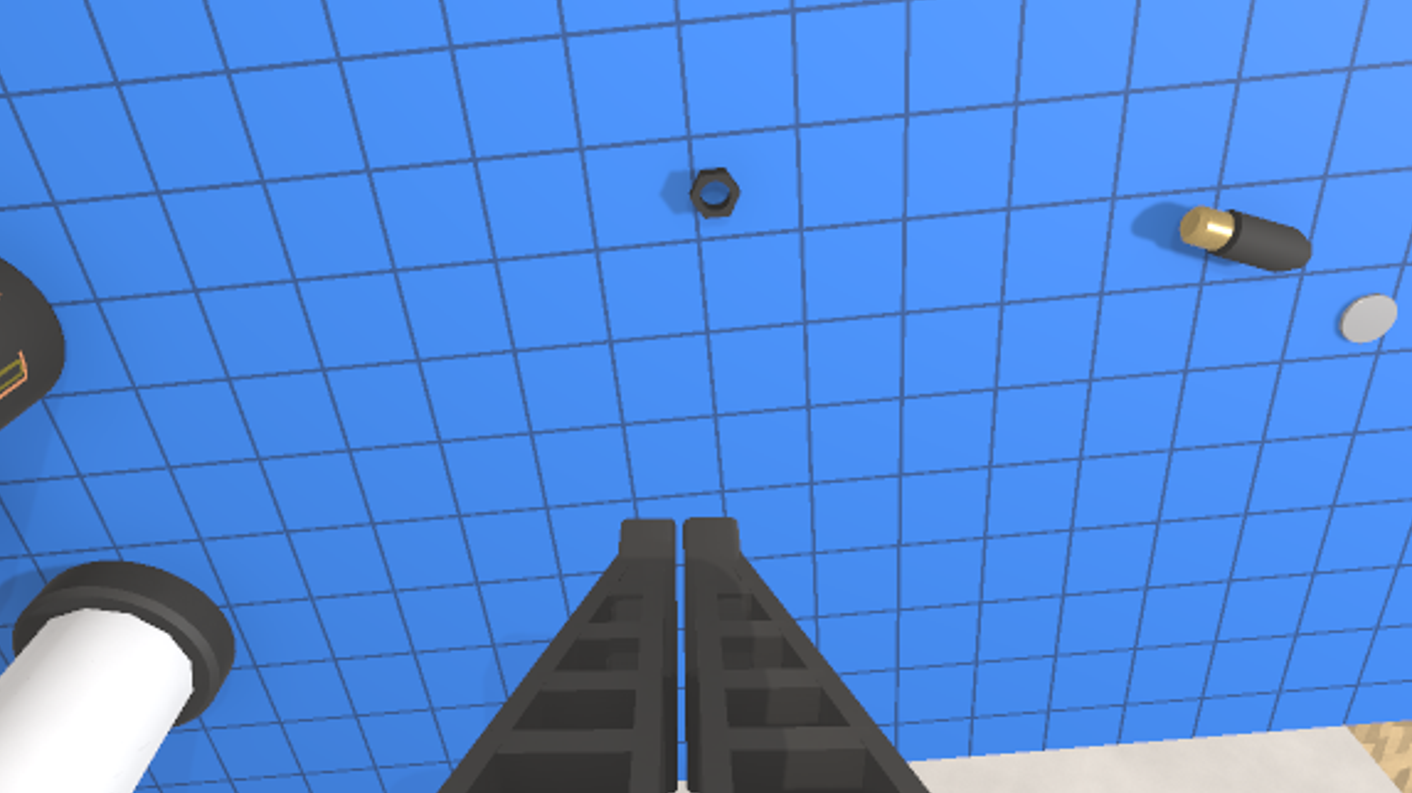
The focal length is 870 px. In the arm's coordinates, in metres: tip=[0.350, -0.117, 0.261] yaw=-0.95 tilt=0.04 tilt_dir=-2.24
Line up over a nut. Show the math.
Nut: pixel (720, 208)
Spot straight below the gripper: (669, 172)
Error right in the image ≈ 0.018 m
Error up in the image ≈ -0.012 m
Image right, in the arm's axes = (cos(yaw), sin(yaw)) = (cos(-0.95), sin(-0.95)) = (0.582, -0.813)
Image up, in the arm's axes = (-sin(yaw), cos(yaw)) = (0.813, 0.582)
Move = error right × image right + error up × image up = 0.018 × (0.582, -0.813) + (-0.012) × (0.813, 0.582) = (0.001, -0.022) m
Goal = tip + move = (0.350, -0.117) + (0.001, -0.022) = (0.351, -0.139) m
Distance to move = √(0.001² + (-0.022)²) = 0.022 m
Lined up before moving (within 0.02 m)? 0.022 ≥ 0.02, so no
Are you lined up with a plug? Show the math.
Plug: pixel (1245, 240)
Spot straight below the gripper: (669, 172)
Error right in the image ≈ 0.207 m
Error up in the image ≈ -0.024 m
Image right, in the arm's axes = (cos(yaw), sin(yaw)) = (cos(-0.95), sin(-0.95)) = (0.582, -0.813)
Image up, in the arm's axes = (-sin(yaw), cos(yaw)) = (0.813, 0.582)
Move = error right × image right + error up × image up = 0.207 × (0.582, -0.813) + (-0.024) × (0.813, 0.582) = (0.101, -0.182) m
Goal = tip + move = (0.350, -0.117) + (0.101, -0.182) = (0.451, -0.299) m
Distance to move = √(0.101² + (-0.182)²) = 0.208 m
Lined up (within 0.02 m)? 0.208 ≥ 0.02, so no
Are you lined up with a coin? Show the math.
Coin: pixel (1368, 318)
Spot straight below the gripper: (669, 172)
Error right in the image ≈ 0.277 m
Error up in the image ≈ -0.064 m
Image right, in the arm's axes = (cos(yaw), sin(yaw)) = (cos(-0.95), sin(-0.95)) = (0.582, -0.813)
Image up, in the arm's axes = (-sin(yaw), cos(yaw)) = (0.813, 0.582)
Move = error right × image right + error up × image up = 0.277 × (0.582, -0.813) + (-0.064) × (0.813, 0.582) = (0.109, -0.262) m
Goal = tip + move = (0.350, -0.117) + (0.109, -0.262) = (0.459, -0.379) m
Distance to move = √(0.109² + (-0.262)²) = 0.284 m
Lined up (within 0.02 m)? 0.284 ≥ 0.02, so no
